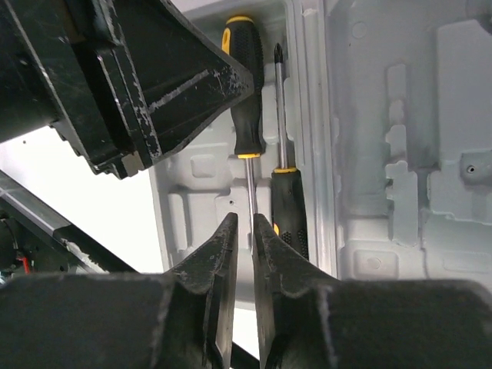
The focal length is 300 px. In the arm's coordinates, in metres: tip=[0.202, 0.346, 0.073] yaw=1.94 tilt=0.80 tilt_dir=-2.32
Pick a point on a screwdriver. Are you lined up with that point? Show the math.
Screwdriver: at (287, 194)
Spot straight below the gripper: (273, 198)
Offset right in the image ≈ 0.009 m
Offset up in the image ≈ 0.004 m
Image right, in the arm's axes = (cos(yaw), sin(yaw)) = (cos(1.94), sin(1.94)) = (-0.361, 0.933)
Image up, in the arm's axes = (-sin(yaw), cos(yaw)) = (-0.933, -0.361)
Move = offset right * image right + offset up * image up = 0.009 * (-0.361, 0.933) + 0.004 * (-0.933, -0.361) = (-0.007, 0.007) m
New position = tip + move = (0.202, 0.346) + (-0.007, 0.007) = (0.195, 0.353) m
Length of the move = sqrt((-0.007)^2 + 0.007^2) = 0.010 m
Lined up (within 0.02 m)? 0.010 < 0.02, so yes
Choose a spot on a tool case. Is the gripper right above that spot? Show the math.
Tool case: at (388, 84)
Spot straight below the gripper: (273, 198)
Offset right in the image ≈ 0.061 m
Offset up in the image ≈ 0.069 m
Image right, in the arm's axes = (cos(yaw), sin(yaw)) = (cos(1.94), sin(1.94)) = (-0.361, 0.933)
Image up, in the arm's axes = (-sin(yaw), cos(yaw)) = (-0.933, -0.361)
Move = offset right * image right + offset up * image up = 0.061 * (-0.361, 0.933) + 0.069 * (-0.933, -0.361) = (-0.086, 0.032) m
New position = tip + move = (0.202, 0.346) + (-0.086, 0.032) = (0.116, 0.378) m
Length of the move = sqrt((-0.086)^2 + 0.032^2) = 0.092 m
Lined up (within 0.02 m)? 0.092 >= 0.02, so no
